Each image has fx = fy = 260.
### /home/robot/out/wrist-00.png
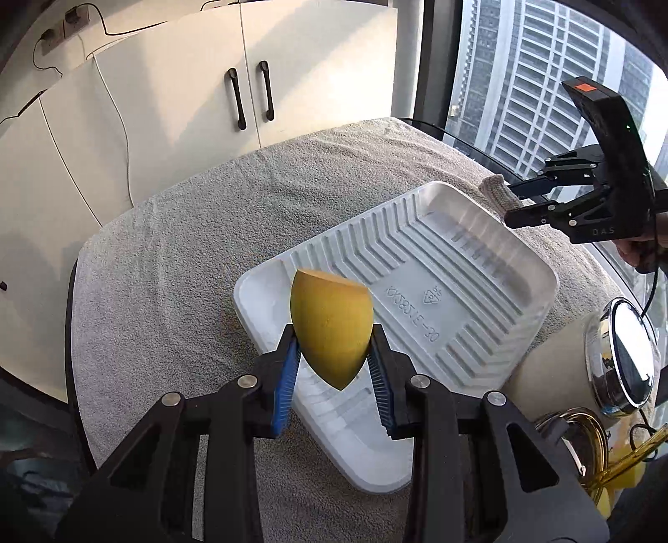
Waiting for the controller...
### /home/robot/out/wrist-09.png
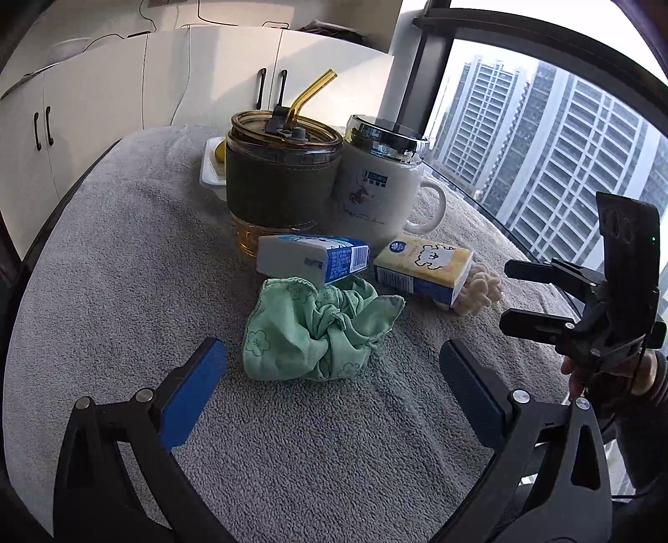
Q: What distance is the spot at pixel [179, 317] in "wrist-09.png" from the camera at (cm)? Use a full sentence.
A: Relative to the camera, the spot at pixel [179, 317] in "wrist-09.png" sits at a depth of 15.5 centimetres.
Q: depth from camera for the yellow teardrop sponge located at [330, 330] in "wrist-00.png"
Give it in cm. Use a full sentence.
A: Along the camera's viewing axis, the yellow teardrop sponge located at [330, 330] in "wrist-00.png" is 10.2 centimetres out.
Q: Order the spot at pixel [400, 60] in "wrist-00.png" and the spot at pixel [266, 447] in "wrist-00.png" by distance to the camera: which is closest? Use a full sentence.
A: Depth-wise, of the spot at pixel [400, 60] in "wrist-00.png" and the spot at pixel [266, 447] in "wrist-00.png", the nearer is the spot at pixel [266, 447] in "wrist-00.png".
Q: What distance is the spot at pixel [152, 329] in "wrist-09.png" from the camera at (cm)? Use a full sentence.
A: The spot at pixel [152, 329] in "wrist-09.png" is at a depth of 14.4 centimetres.
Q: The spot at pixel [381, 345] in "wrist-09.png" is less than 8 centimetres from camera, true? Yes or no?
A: no
